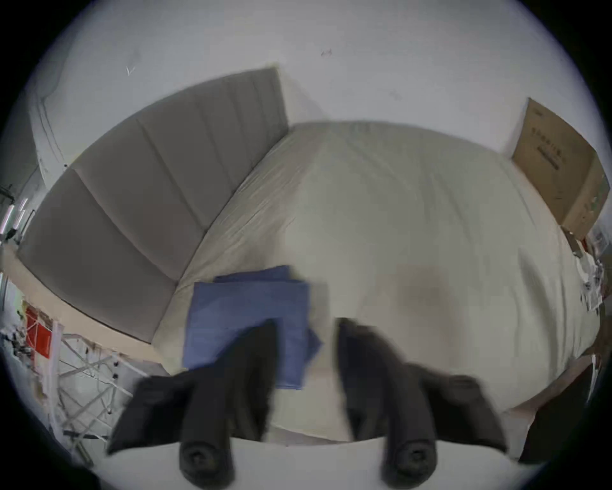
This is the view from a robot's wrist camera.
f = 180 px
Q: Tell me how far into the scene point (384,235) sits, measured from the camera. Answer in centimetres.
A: about 35.4 cm
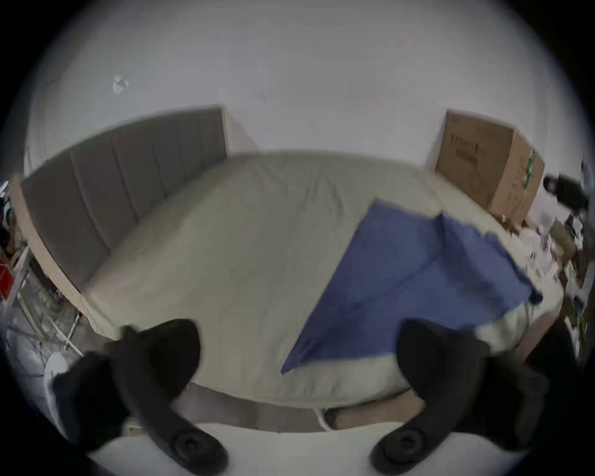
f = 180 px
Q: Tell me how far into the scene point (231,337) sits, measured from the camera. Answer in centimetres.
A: about 20.2 cm
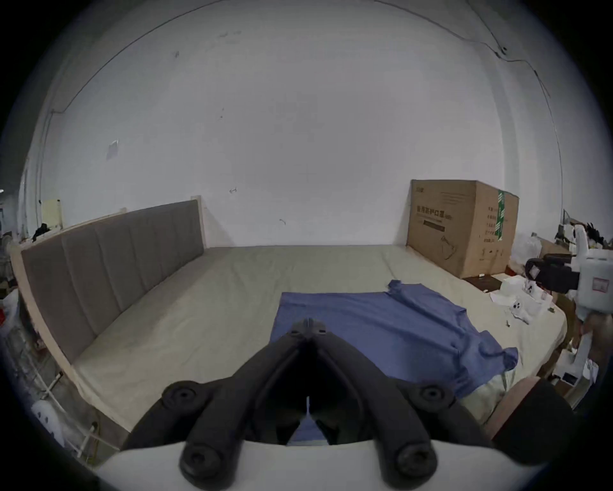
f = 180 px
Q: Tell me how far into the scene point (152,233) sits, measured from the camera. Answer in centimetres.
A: about 64.2 cm
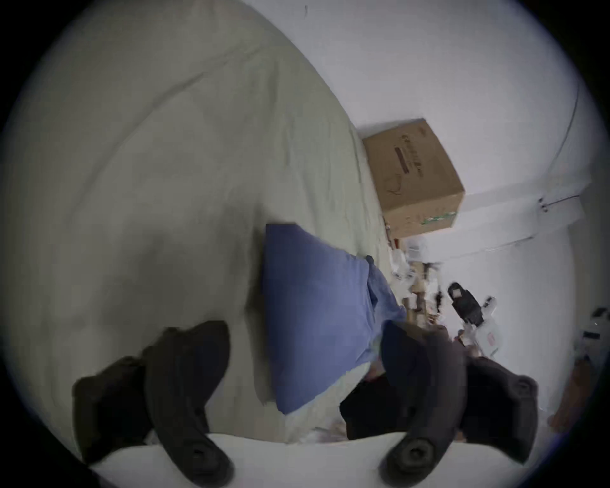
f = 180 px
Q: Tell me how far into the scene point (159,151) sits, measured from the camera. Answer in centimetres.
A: about 7.3 cm
